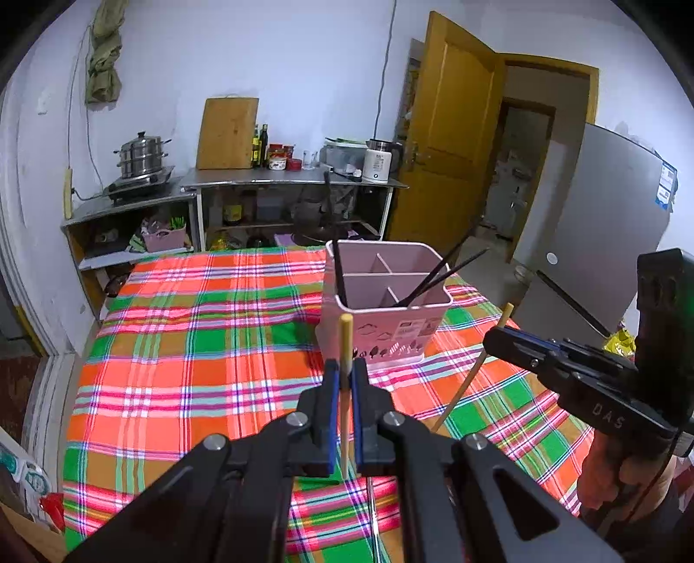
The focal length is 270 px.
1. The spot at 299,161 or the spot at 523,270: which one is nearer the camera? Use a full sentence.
Comparing the spot at 299,161 and the spot at 523,270, the smaller distance from the camera belongs to the spot at 299,161.
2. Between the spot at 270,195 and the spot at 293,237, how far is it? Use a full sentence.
The actual distance between the spot at 293,237 and the spot at 270,195 is close to 0.30 m.
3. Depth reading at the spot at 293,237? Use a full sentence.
The distance between the lens and the spot at 293,237 is 1.52 m.
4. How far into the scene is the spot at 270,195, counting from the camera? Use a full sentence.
The camera sees the spot at 270,195 at a depth of 1.45 m.
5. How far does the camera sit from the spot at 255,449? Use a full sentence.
Relative to the camera, the spot at 255,449 sits at a depth of 0.06 m.
